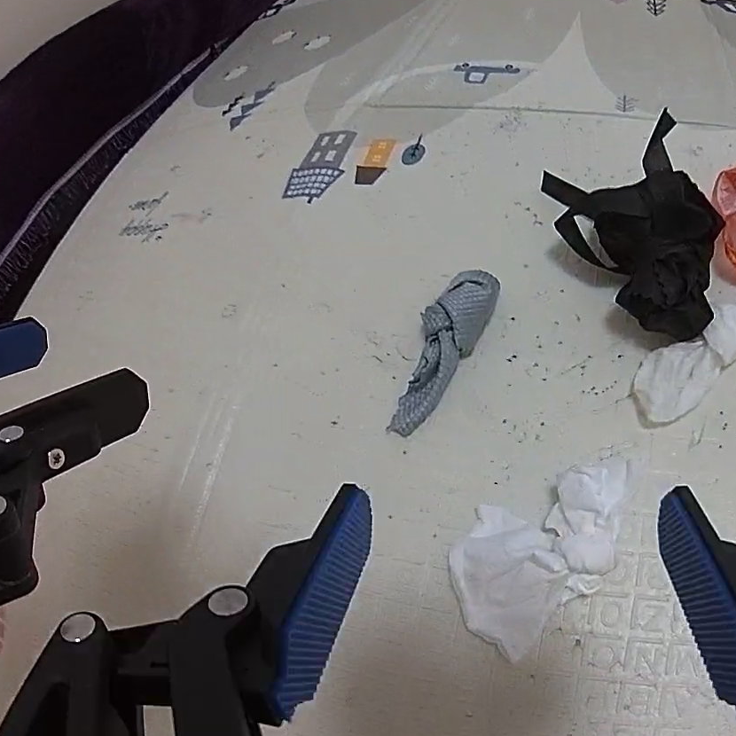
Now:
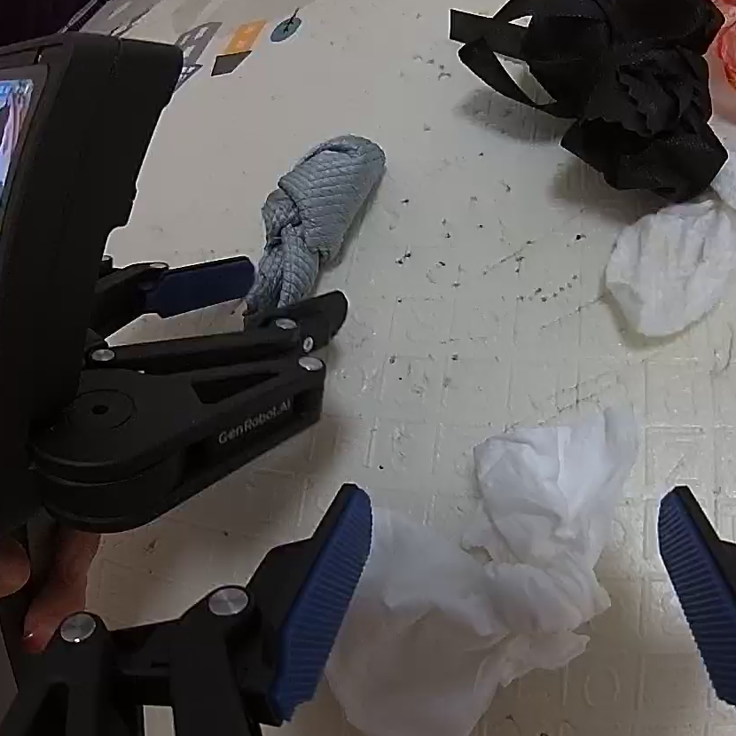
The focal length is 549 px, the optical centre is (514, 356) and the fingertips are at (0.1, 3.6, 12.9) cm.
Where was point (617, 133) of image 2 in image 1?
[648, 303]
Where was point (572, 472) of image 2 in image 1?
[608, 491]
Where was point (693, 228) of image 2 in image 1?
[689, 357]
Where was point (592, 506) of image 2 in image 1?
[617, 510]
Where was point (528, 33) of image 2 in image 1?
[601, 216]
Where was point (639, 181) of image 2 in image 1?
[659, 328]
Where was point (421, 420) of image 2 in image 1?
[521, 458]
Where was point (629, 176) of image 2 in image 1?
[653, 325]
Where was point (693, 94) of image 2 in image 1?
[698, 275]
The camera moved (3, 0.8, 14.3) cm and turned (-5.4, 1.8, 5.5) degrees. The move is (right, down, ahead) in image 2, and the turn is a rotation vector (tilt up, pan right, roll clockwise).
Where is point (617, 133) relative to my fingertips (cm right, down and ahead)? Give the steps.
In image 1: (648, 303)
Lens distortion: too large to triangulate
Depth by eye ~ 18.1 cm
Right of the camera ~ 3.7 cm
Down from the camera ~ -7.9 cm
From the fingertips = (right, down, depth) - fingertips = (3.7, -7.9, 18.1) - (0.1, 3.6, 12.9) = (3.6, -11.5, 5.2) cm
Between the fingers? no
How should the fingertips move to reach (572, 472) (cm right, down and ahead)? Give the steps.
In image 1: (608, 491)
Lens distortion: too large to triangulate
Depth by eye ~ 15.0 cm
Right of the camera = (x - centre x) * depth / focal length = (572 - 514) * 15.0 / 549 = 1.6 cm
Down from the camera = (y - centre y) * depth / focal length = (472 - 356) * 15.0 / 549 = 3.2 cm
From the fingertips = (right, down, depth) - fingertips = (1.6, 3.2, 15.0) - (0.1, 3.6, 12.9) = (1.5, -0.4, 2.1) cm
Between the fingers? no
